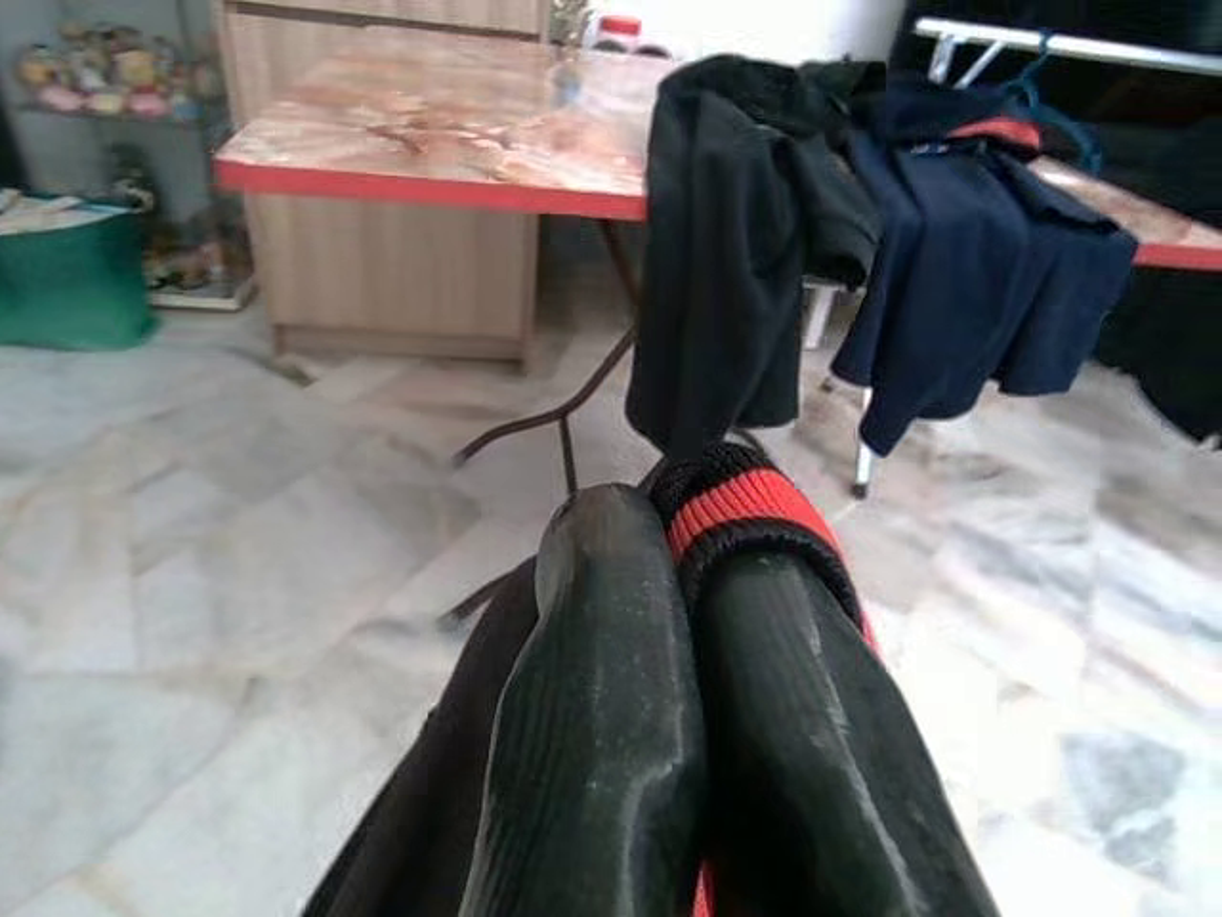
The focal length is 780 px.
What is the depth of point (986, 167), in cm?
71.7
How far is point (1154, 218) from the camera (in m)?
0.77
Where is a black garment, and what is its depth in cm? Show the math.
Location: (757, 209)
Edges: (648, 250), (867, 268)
Span in the image = sqrt((867 - 648)**2 + (268 - 250)**2) = 220 px
Real span ~ 16.2 cm
Depth = focal length * real span / span in the image = 780 * 16.2 / 220 = 57.4 cm
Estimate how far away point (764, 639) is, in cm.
6.3
